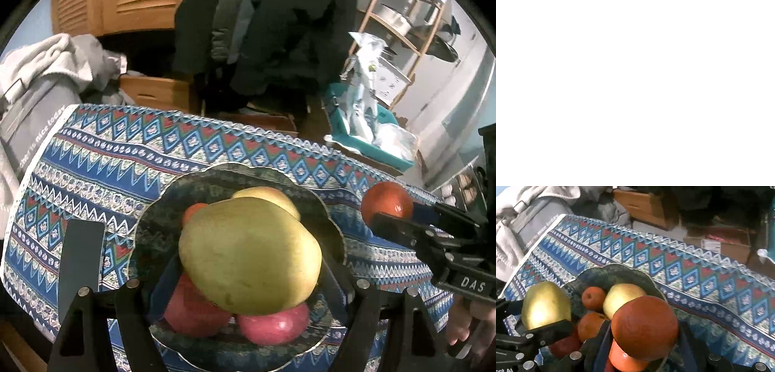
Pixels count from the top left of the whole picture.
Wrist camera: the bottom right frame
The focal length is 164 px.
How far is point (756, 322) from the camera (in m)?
0.205
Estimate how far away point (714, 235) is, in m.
0.618
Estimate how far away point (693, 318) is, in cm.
23.8
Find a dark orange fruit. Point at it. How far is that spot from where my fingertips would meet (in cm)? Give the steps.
Where the fingertips would meet: pixel (645, 329), depth ≈ 12.9 cm
Dark orange fruit: pixel (645, 328), depth ≈ 9.7 cm
Forward = object depth - fingertip depth = 9.7 - 12.9 = -3.2 cm
Right of the fingertips ≈ 0.0 cm
Down from the fingertips ≈ -1.0 cm
Straight-line distance = sqrt(forward^2 + right^2 + down^2) = sqrt((-3.2)^2 + 0.0^2 + (-1.0)^2) = 3.4 cm
